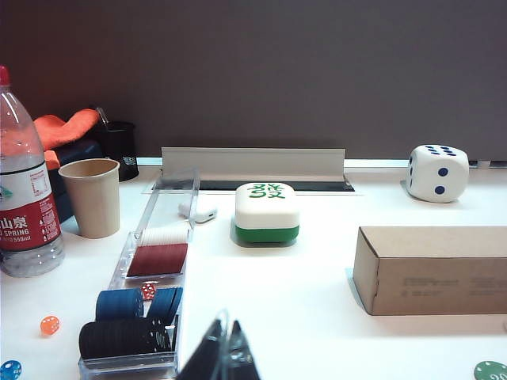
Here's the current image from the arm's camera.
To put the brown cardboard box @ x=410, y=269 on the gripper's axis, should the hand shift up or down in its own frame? down
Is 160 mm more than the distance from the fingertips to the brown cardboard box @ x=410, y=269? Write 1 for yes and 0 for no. 0
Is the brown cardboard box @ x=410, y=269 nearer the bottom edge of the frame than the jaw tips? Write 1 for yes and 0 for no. 0
